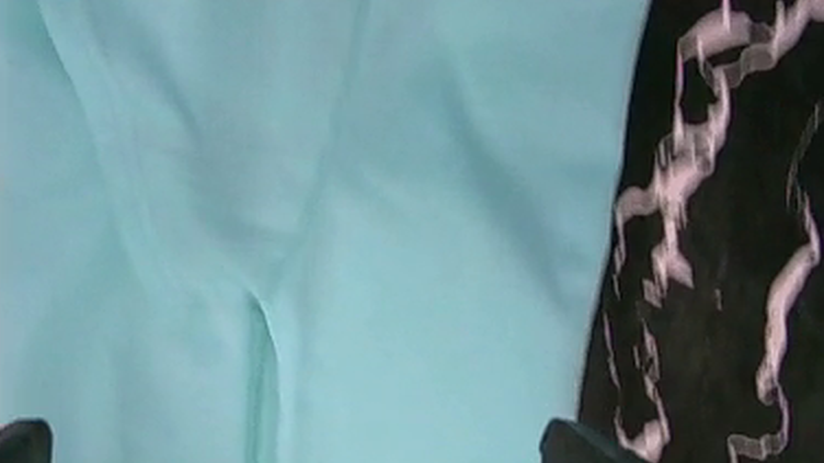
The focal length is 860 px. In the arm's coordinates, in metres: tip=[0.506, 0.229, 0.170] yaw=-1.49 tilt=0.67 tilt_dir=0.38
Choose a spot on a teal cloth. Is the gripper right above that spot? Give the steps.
Teal cloth: pixel (310, 34)
Spot straight below the gripper: (399, 282)
Gap right in the picture ~ -0.031 m
Gap up in the picture ~ 0.082 m
Picture right, in the arm's axes = (cos(yaw), sin(yaw)) = (cos(-1.49), sin(-1.49)) = (0.081, -0.997)
Picture up, in the arm's axes = (-sin(yaw), cos(yaw)) = (0.997, 0.081)
Move = gap right * picture right + gap up * picture up = -0.031 * (0.081, -0.997) + 0.082 * (0.997, 0.081) = (0.079, 0.038) m
Goal = tip + move = (0.506, 0.229) + (0.079, 0.038) = (0.585, 0.267) m
Distance to move = sqrt(0.079**2 + 0.038**2) = 0.088 m
Lined up (within 0.02 m)? 0.088 >= 0.02, so no
